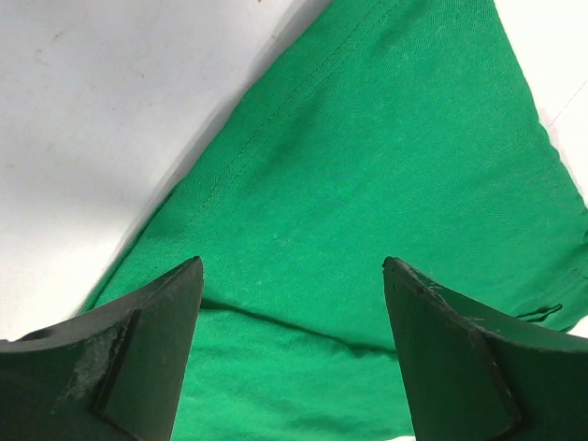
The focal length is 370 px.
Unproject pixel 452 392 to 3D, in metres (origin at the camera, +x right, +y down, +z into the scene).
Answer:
(0.037, 0.040, 0.084)

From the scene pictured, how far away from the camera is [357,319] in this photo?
0.865 feet

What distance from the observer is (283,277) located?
205 mm

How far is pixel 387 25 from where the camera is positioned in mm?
143

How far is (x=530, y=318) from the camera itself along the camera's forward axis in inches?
16.54

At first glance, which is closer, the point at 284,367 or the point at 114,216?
the point at 114,216

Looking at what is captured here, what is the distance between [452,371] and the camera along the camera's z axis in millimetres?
85

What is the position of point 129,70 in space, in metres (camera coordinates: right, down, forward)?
(-0.054, -0.049, 0.118)

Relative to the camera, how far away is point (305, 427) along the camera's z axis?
1.059ft

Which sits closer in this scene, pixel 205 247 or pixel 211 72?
pixel 211 72

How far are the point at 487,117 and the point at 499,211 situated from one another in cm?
9.0

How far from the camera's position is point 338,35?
13.8cm

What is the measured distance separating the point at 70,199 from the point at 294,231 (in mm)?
100

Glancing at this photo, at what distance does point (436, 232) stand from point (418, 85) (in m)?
0.110

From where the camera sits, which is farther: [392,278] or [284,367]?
[284,367]

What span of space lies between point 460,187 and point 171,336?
19.0 cm

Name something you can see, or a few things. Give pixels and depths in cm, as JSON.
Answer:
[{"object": "bright green cotton t-shirt", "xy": [387, 181], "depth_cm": 19.6}]

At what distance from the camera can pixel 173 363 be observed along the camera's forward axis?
4.47 inches
